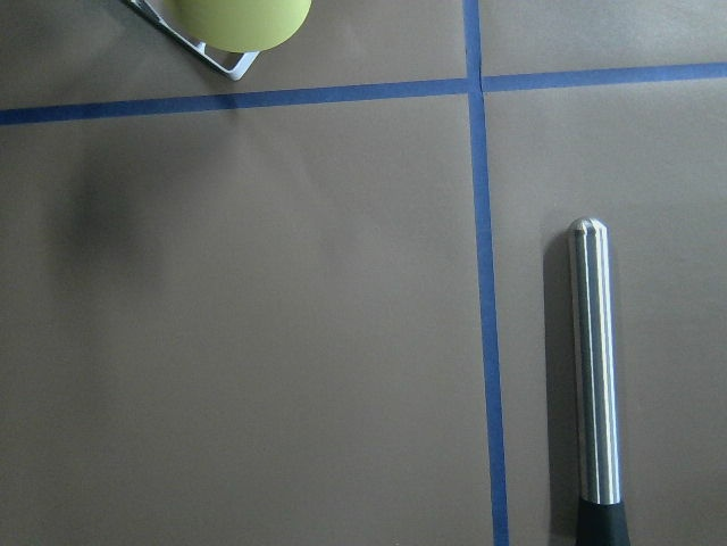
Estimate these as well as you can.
Say whether pixel (301, 238) is located less than 50cm from the camera that shot this.
A. Yes
B. No
Answer: A
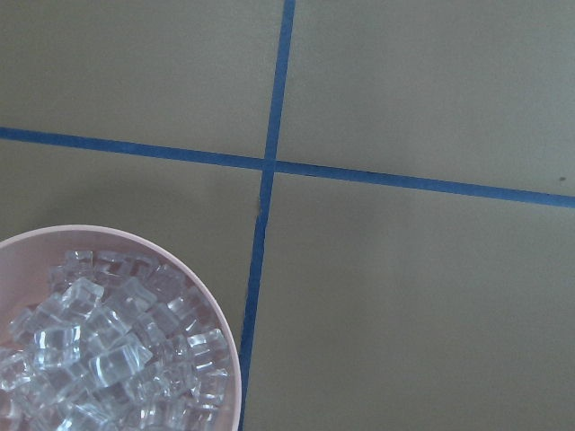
Say whether pixel (358, 238) is located less than 90cm from the camera that shot this.
A. No
B. Yes
Answer: B
